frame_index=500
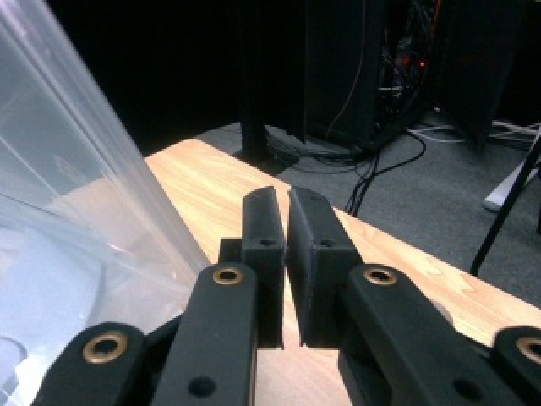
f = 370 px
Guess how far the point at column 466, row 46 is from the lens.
1.56 m.
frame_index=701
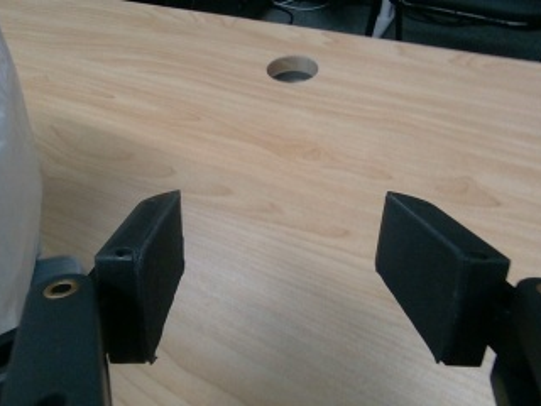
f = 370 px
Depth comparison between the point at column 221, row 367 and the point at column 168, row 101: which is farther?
The point at column 168, row 101.
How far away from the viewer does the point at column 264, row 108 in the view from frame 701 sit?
0.32 m.
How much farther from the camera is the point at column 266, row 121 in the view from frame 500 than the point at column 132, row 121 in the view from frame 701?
1.39 m.
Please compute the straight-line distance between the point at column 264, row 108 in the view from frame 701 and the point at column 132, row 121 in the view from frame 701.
0.12 m.
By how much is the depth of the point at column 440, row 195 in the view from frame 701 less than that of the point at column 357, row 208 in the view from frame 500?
1.22 m.
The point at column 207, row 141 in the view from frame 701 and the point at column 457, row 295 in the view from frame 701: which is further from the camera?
The point at column 207, row 141 in the view from frame 701.
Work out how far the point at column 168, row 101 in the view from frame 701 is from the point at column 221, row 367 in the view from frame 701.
0.24 m.
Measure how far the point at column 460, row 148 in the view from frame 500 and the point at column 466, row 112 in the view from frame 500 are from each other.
0.20 m.
